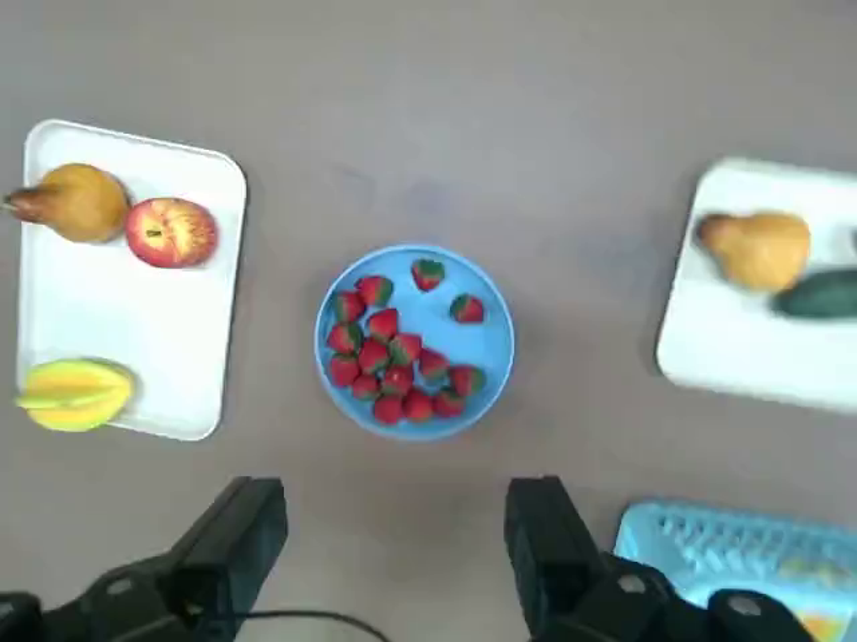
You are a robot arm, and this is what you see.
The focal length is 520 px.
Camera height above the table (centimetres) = 52.4
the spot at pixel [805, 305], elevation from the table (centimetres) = 3.0
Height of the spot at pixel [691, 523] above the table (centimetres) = 4.0
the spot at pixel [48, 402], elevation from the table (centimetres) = 6.4
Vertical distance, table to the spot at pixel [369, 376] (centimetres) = 2.5
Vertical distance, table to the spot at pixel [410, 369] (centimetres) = 2.1
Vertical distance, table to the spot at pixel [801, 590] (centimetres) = 17.6
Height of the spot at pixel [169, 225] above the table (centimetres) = 5.6
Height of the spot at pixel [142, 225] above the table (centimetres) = 5.8
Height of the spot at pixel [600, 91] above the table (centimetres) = 0.0
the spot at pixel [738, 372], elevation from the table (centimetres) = 0.0
